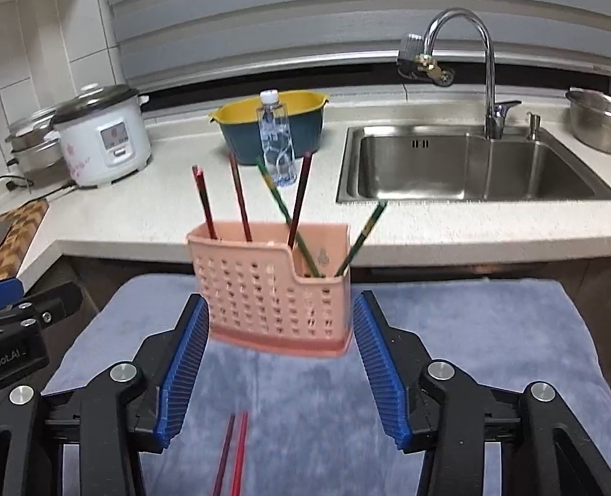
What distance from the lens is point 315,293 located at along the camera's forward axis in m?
0.38

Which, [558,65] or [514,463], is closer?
[514,463]

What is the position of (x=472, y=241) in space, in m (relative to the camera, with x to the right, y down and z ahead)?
(0.238, -0.005, 0.476)

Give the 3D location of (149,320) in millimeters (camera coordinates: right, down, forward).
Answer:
(-230, 112, 495)

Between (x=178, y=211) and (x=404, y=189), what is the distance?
606 millimetres

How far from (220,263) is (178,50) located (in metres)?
0.88

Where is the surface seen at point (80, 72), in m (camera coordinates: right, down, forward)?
(-0.793, -0.609, 0.978)

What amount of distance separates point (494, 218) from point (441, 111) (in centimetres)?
52.4

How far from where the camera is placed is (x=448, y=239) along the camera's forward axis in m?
0.49

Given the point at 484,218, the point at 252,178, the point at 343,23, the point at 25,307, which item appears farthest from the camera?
the point at 343,23

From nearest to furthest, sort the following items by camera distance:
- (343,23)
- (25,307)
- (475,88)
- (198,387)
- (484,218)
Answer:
(25,307) < (198,387) < (484,218) < (343,23) < (475,88)

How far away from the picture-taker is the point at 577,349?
338mm

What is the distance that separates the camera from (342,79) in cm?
98.7

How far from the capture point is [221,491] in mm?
281

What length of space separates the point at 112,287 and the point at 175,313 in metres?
0.28

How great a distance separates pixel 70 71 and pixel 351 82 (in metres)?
0.99

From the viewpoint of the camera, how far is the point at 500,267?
0.49 metres

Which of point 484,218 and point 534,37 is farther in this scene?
point 534,37

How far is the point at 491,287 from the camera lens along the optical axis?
1.497ft

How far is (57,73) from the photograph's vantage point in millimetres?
922

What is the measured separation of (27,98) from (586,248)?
156.9 cm

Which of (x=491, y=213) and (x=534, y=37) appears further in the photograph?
(x=534, y=37)

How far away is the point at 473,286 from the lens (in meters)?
0.47
